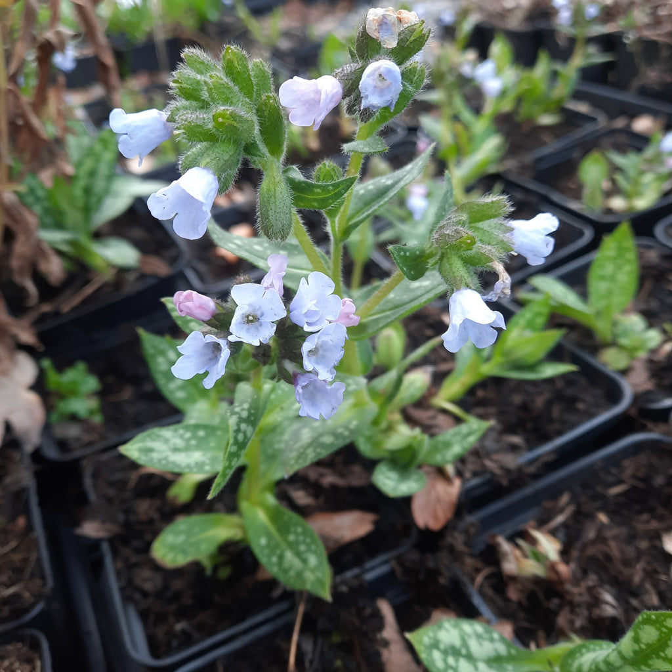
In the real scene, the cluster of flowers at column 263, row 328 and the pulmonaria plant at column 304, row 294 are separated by 0.017 m, point to point.
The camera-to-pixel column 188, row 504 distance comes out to 0.388 m.
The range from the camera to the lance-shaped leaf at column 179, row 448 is 0.317 m.
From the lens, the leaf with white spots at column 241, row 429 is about 0.269 m away.
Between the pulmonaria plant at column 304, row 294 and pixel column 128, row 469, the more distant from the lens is pixel column 128, row 469.
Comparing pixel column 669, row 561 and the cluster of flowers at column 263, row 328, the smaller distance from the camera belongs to the cluster of flowers at column 263, row 328.
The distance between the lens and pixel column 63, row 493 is 0.432 m.
